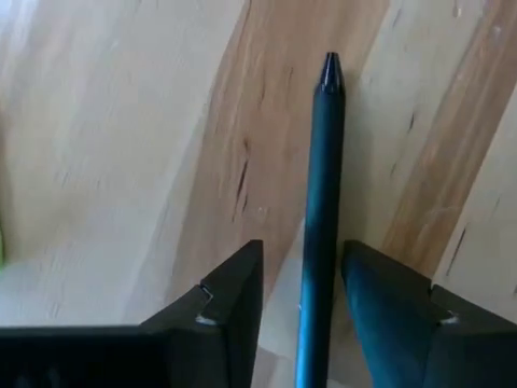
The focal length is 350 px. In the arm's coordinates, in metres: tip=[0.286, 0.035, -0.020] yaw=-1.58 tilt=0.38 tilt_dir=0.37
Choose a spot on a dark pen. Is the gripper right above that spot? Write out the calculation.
Dark pen: at (321, 162)
Where the gripper would land: (310, 258)
Error right in the image ≈ 0.004 m
Error up in the image ≈ 0.028 m
Image right, in the arm's axes = (cos(yaw), sin(yaw)) = (cos(-1.58), sin(-1.58)) = (-0.009, -1.000)
Image up, in the arm's axes = (-sin(yaw), cos(yaw)) = (1.000, -0.009)
Move = error right × image right + error up × image up = 0.004 × (-0.009, -1.000) + 0.028 × (1.000, -0.009) = (0.028, -0.004) m
Goal = tip + move = (0.286, 0.035) + (0.028, -0.004) = (0.314, 0.031) m
Length of the move = √(0.028² + (-0.004)²) = 0.028 m
Lined up (within 0.02 m)? 0.028 ≥ 0.02, so no
